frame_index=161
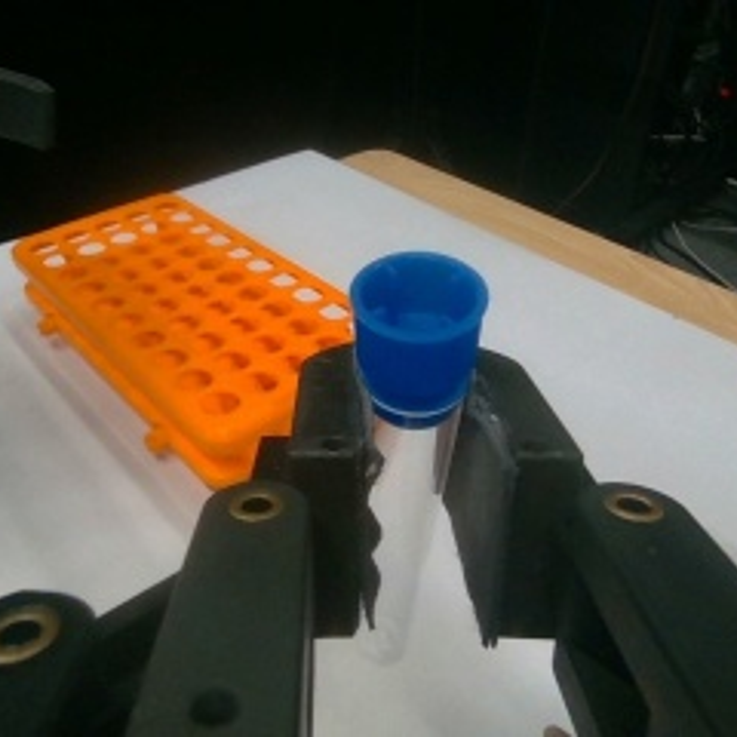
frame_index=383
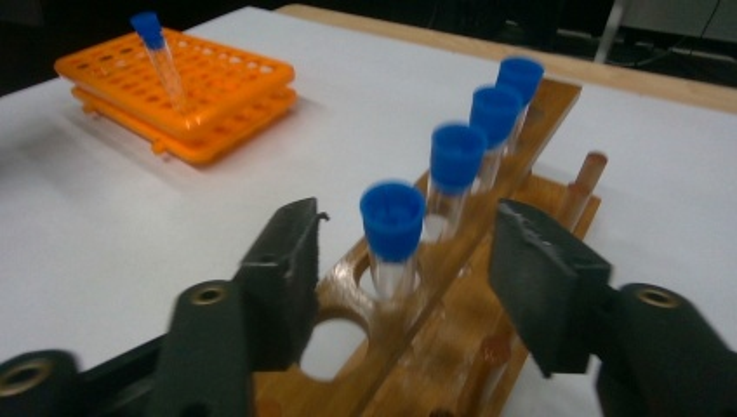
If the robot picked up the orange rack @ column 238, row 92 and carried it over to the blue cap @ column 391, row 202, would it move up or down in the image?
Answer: down
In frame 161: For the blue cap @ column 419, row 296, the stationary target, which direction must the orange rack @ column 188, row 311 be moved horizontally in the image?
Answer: right
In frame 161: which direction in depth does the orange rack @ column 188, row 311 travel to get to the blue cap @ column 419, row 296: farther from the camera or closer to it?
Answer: closer
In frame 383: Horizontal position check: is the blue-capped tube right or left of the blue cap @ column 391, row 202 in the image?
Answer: left
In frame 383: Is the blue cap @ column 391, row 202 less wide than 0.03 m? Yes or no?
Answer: yes
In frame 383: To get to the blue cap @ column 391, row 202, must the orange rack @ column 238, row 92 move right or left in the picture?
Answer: right
